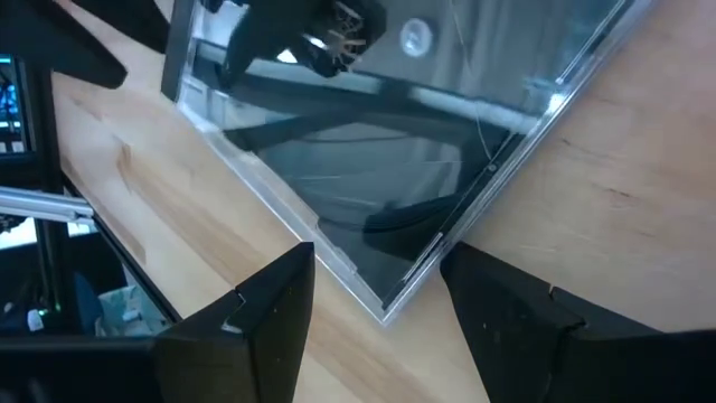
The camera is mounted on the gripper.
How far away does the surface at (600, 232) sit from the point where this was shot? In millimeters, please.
It's 79 millimeters away.

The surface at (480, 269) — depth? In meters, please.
The surface at (480, 269) sits about 0.085 meters away.

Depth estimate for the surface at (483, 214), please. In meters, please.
The surface at (483, 214) sits about 0.100 meters away.

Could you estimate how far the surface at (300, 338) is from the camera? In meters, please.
Roughly 0.086 meters from the viewpoint.

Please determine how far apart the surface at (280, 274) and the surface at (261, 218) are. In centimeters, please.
Straight line: 9.4 centimeters.

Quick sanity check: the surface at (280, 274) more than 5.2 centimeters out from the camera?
yep

